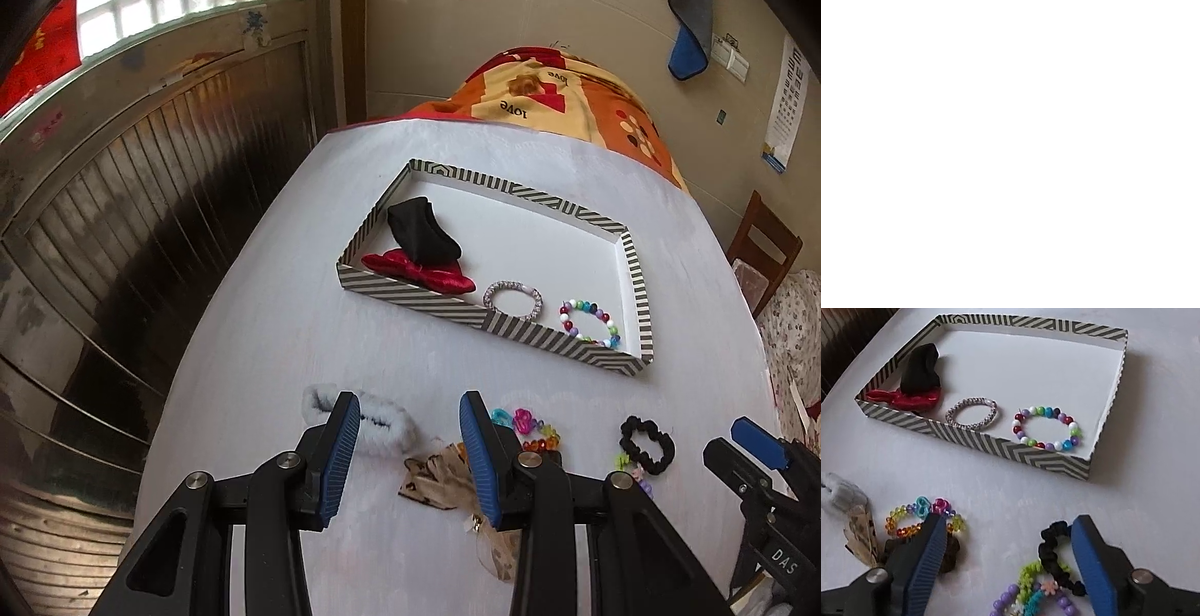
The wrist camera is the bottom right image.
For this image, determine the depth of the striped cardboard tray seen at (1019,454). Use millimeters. Looks like 277 mm.
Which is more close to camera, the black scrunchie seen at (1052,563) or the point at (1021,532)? The black scrunchie seen at (1052,563) is closest.
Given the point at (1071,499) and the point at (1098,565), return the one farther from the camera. Looks like the point at (1071,499).
